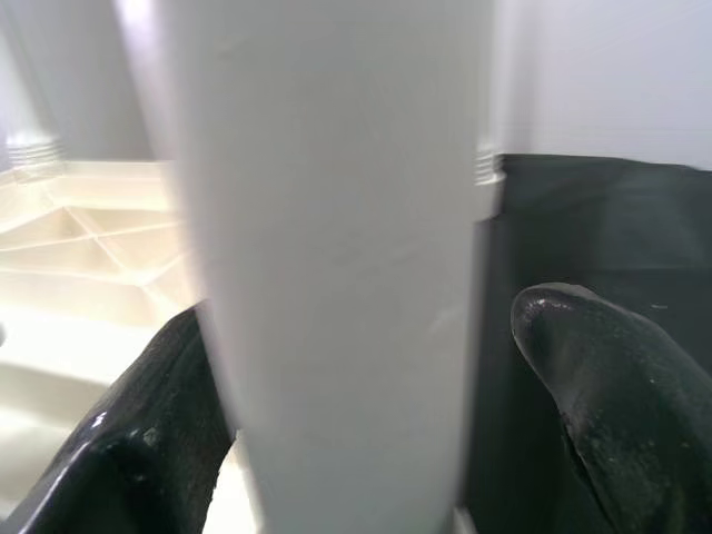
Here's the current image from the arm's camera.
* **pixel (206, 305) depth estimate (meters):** 0.066
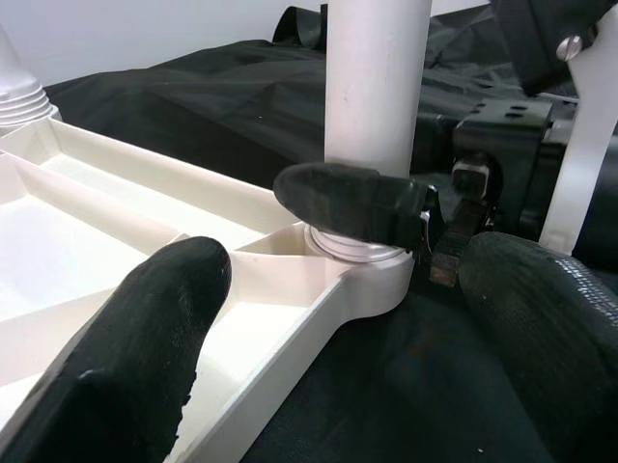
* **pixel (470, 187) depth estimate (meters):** 0.138
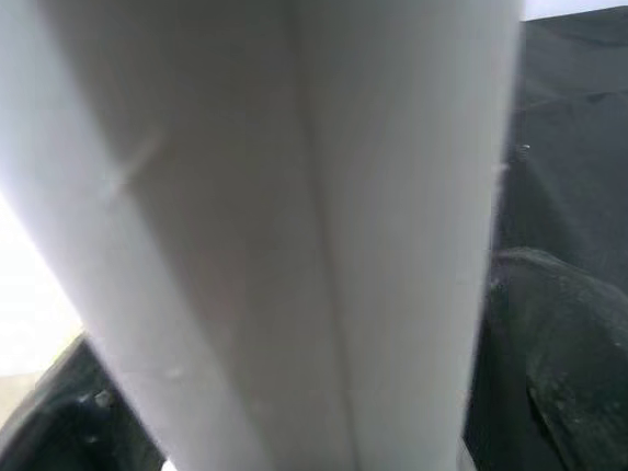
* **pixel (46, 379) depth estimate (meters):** 0.064
